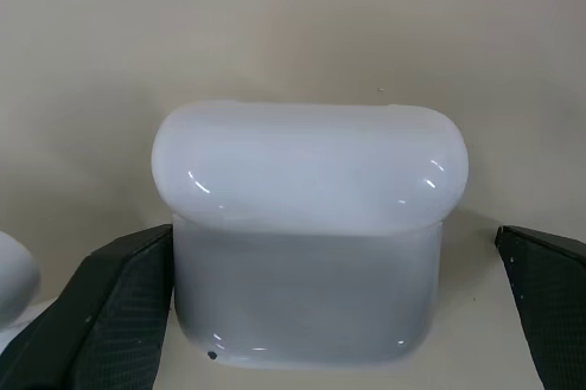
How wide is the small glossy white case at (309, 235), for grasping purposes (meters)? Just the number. 0.046
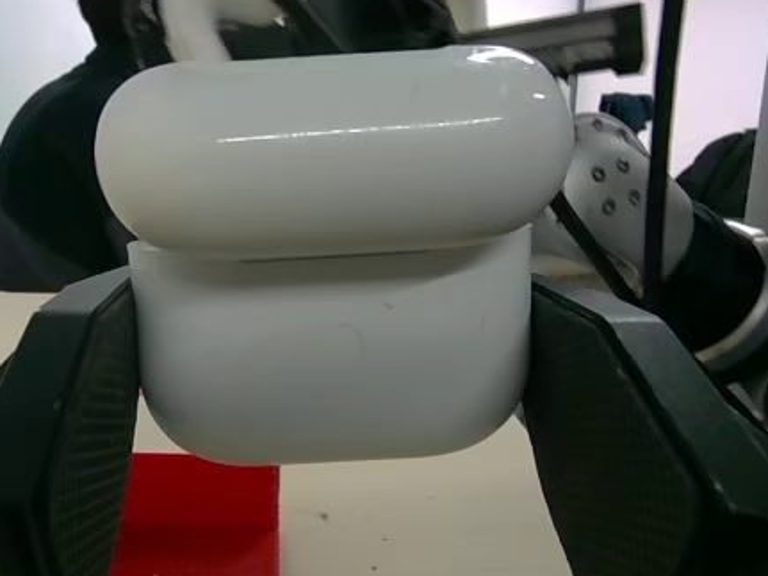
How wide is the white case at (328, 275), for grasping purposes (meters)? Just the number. 0.049
